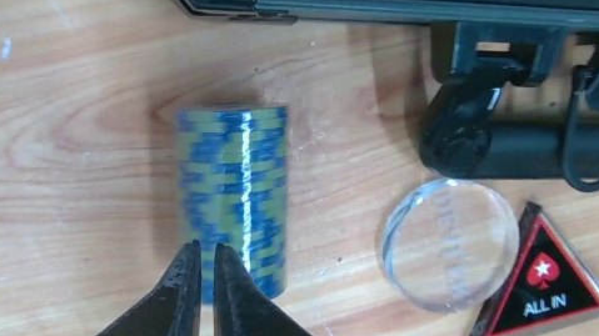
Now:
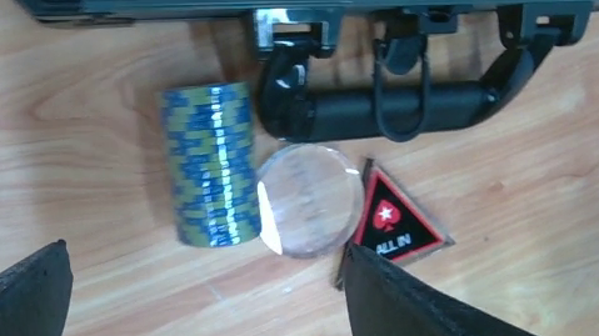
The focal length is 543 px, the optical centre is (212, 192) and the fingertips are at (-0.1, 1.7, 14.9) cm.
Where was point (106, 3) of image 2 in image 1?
out of view
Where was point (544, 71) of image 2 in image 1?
out of view
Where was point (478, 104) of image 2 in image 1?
out of view
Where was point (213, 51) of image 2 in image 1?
[369, 61]
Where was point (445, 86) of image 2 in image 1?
out of view
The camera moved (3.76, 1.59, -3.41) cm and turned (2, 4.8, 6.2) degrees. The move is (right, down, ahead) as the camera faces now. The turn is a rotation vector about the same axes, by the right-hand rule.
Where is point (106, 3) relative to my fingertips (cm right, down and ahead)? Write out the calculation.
In image 1: out of view, so can't triangulate
Depth ≈ 18.5 cm
Right of the camera = (x - centre x) × depth / focal length = (106 - 212) × 18.5 / 543 = -3.6 cm
Down from the camera = (y - centre y) × depth / focal length = (3 - 192) × 18.5 / 543 = -6.4 cm
From the fingertips = (right, down, depth) - fingertips = (-3.6, -6.4, 18.5) - (-0.1, 1.7, 14.9) = (-3.5, -8.1, 3.6) cm
Would closing now pinch that exact spot? no
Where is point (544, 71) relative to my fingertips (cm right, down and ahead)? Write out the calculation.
In image 1: out of view, so can't triangulate
Depth ≈ 29.4 cm
Right of the camera ≈ 18.2 cm
Down from the camera ≈ -6.6 cm
From the fingertips = (right, down, depth) - fingertips = (18.2, -6.6, 29.4) - (-0.1, 1.7, 14.9) = (18.3, -8.3, 14.5) cm
Would closing now pinch that exact spot? no
